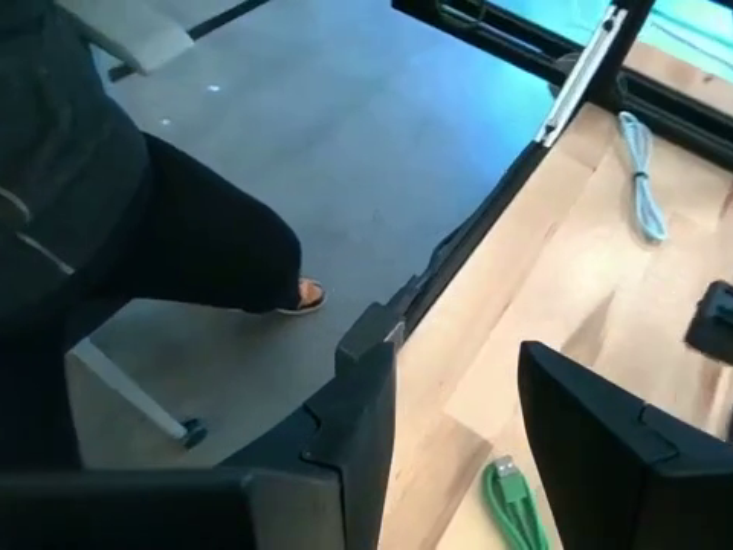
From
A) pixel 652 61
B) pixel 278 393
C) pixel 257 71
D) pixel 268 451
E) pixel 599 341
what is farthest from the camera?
pixel 257 71

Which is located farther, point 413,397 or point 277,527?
point 413,397

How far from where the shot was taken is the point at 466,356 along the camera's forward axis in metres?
0.384

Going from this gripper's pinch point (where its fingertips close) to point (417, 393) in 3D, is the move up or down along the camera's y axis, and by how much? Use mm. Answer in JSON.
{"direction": "down", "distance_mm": 70}

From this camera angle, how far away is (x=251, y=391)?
4.117 feet

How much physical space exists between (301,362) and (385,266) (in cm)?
37.8

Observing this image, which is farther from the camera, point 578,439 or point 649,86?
point 649,86

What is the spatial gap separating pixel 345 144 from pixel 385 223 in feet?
1.235

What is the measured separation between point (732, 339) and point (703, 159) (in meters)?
0.371

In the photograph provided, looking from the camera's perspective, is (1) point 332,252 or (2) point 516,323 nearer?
(2) point 516,323

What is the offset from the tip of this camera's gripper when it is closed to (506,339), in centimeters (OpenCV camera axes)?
(9.2, 3.4, 28.6)

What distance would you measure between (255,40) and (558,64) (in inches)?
70.34

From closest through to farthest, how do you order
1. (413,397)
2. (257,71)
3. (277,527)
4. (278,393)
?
(277,527)
(413,397)
(278,393)
(257,71)

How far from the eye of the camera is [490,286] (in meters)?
0.421

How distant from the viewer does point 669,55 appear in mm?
642

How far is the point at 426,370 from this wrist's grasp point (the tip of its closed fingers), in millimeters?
276

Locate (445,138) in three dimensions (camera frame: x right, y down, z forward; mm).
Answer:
(292, -502, 1796)

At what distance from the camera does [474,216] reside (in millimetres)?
467

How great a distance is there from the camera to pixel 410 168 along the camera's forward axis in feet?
5.570

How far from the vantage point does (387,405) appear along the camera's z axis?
0.286ft

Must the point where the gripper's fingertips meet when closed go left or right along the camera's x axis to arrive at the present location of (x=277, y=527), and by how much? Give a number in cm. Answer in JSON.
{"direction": "left", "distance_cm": 2.9}

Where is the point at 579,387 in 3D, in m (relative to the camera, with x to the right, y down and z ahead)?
(0.035, 0.018, 0.077)

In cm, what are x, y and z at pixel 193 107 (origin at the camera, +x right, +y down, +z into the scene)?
(-61.0, -59.5, 182.2)

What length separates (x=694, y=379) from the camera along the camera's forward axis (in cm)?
37.9

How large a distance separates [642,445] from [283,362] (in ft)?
4.200

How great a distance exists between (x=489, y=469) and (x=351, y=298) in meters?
1.088

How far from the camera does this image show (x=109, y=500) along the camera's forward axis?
0.120ft
